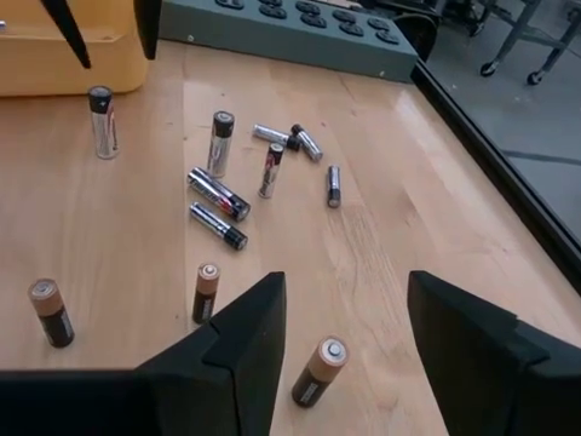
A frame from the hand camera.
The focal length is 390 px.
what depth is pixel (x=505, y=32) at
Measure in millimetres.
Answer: About 3800 mm.
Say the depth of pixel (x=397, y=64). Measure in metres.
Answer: Depth: 0.493 m.
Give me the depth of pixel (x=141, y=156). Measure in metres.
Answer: Roughly 0.292 m.
